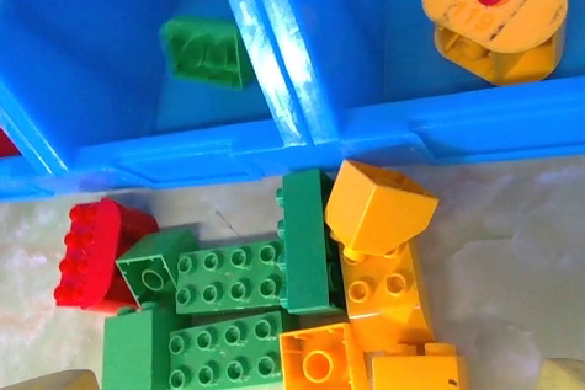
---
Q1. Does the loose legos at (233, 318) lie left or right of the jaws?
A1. Left, as far as I can tell.

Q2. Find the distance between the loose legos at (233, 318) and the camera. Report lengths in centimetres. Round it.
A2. It's roughly 24 centimeters from the lens.

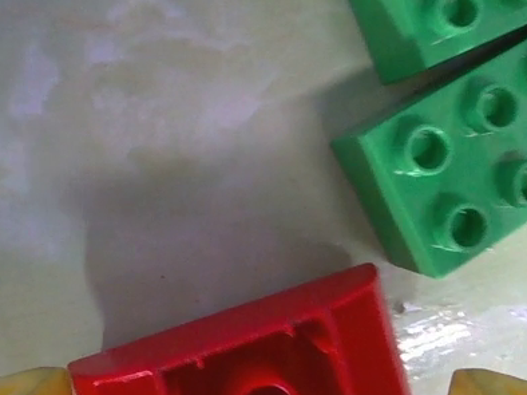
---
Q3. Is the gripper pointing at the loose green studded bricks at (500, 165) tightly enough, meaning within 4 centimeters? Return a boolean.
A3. False

